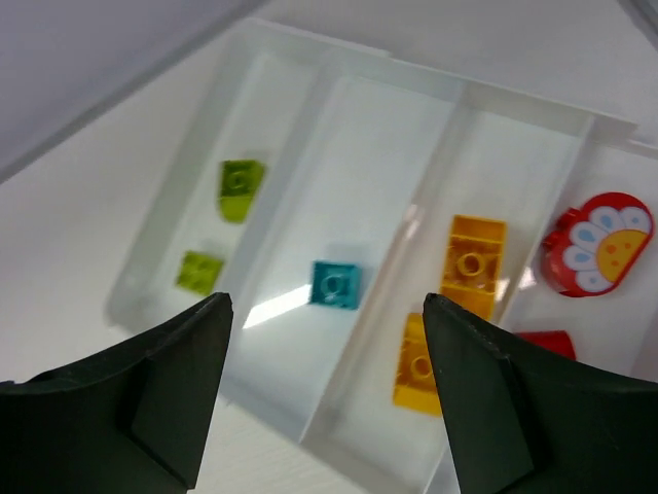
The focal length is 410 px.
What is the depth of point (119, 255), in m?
0.374
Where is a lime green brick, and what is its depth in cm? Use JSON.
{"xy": [199, 272], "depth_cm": 31.8}
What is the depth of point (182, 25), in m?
0.382
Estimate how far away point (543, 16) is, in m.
0.287
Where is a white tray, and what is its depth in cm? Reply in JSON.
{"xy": [382, 146], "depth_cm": 30.6}
